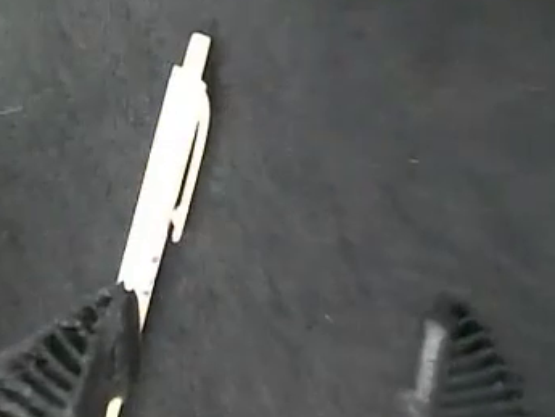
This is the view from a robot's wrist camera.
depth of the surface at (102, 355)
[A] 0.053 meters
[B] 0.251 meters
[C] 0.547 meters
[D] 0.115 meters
D
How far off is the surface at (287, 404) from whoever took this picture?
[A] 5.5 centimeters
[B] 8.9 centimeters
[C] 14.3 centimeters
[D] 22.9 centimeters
D
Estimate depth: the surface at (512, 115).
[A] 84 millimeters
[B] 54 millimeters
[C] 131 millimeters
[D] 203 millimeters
D
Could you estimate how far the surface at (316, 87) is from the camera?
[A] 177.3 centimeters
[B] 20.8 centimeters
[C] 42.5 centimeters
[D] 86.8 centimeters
B
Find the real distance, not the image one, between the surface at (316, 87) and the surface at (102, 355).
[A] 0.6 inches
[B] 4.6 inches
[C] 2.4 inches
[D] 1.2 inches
B
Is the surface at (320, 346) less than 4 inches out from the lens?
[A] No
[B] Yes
A
